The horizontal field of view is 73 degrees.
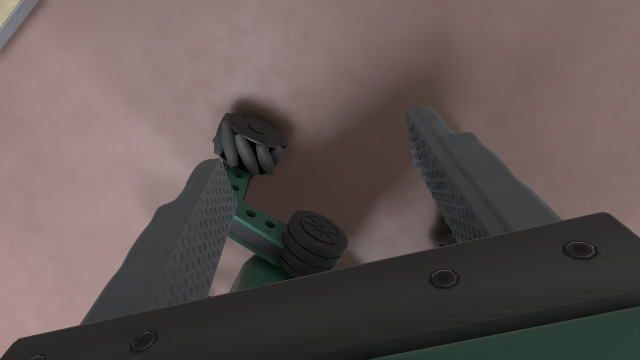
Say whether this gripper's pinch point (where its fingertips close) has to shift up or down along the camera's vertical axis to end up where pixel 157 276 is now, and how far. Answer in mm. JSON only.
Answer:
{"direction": "down", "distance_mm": 34}

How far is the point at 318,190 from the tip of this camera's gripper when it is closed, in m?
0.659

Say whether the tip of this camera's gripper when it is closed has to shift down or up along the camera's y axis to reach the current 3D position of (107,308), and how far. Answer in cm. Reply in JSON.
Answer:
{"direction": "down", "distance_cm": 3.9}

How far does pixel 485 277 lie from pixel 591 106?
86.3 cm

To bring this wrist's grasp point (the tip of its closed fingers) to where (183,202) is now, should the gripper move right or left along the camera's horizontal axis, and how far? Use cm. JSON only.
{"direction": "left", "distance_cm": 4.6}

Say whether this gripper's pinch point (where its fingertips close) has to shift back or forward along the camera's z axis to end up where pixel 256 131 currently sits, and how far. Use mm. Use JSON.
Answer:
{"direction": "forward", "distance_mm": 525}

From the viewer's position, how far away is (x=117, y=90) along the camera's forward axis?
0.755 meters

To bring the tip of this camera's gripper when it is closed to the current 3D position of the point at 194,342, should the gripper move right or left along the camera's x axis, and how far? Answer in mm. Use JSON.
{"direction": "left", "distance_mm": 19}

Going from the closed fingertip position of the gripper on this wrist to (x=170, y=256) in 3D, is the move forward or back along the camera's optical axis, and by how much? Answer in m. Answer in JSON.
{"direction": "back", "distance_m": 0.066}

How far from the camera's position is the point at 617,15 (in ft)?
2.333

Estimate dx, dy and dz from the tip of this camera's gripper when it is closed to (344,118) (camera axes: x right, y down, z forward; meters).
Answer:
(0.045, -0.103, 0.596)

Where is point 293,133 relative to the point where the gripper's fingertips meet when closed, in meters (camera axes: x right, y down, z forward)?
(-0.048, -0.077, 0.607)

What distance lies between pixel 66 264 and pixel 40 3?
1.705ft

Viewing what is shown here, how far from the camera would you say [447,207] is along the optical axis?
130 millimetres

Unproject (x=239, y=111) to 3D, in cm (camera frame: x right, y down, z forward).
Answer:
(-14.5, -12.3, 77.4)

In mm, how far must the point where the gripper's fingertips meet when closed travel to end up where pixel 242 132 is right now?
517

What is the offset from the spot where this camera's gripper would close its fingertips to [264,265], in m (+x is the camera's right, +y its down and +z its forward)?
(-0.078, 0.130, 0.424)

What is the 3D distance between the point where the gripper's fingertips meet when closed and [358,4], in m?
0.587

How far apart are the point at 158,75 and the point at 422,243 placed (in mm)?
605

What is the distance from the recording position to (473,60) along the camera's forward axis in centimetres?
74.0
